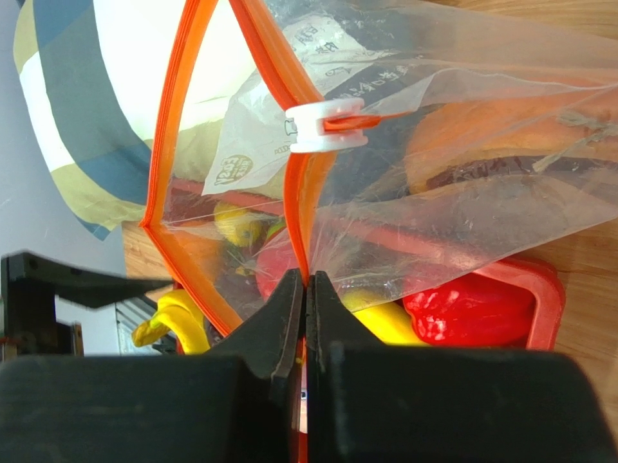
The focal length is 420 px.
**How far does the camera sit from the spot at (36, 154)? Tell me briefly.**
The depth of the spot at (36, 154) is 73.5 centimeters.

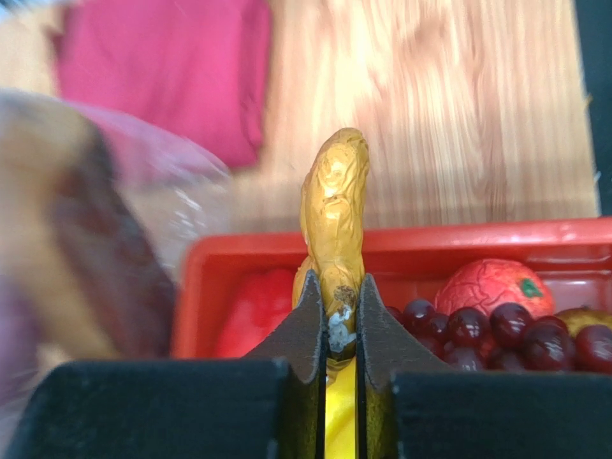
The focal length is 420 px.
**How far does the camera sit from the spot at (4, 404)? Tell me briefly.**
The depth of the spot at (4, 404) is 19.8 centimeters.

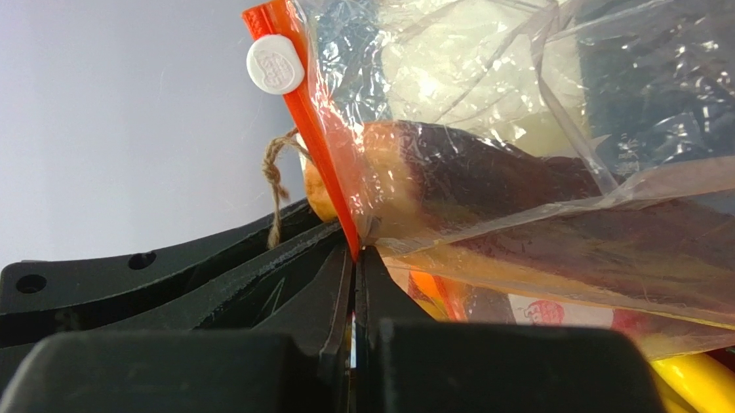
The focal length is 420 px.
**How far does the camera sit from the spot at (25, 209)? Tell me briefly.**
The depth of the spot at (25, 209) is 65.2 centimeters.

